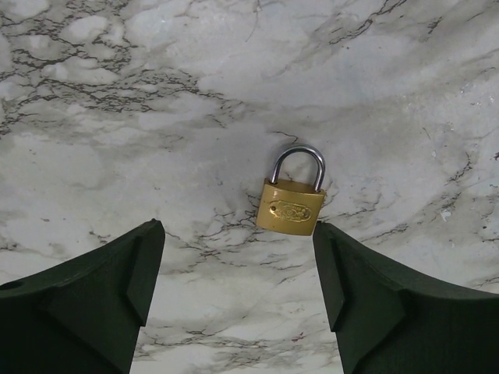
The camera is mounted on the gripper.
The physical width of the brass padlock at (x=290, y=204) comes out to 3.6 cm.
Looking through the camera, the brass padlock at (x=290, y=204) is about 18.2 cm away.
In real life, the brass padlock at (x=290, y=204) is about 5.6 cm long.
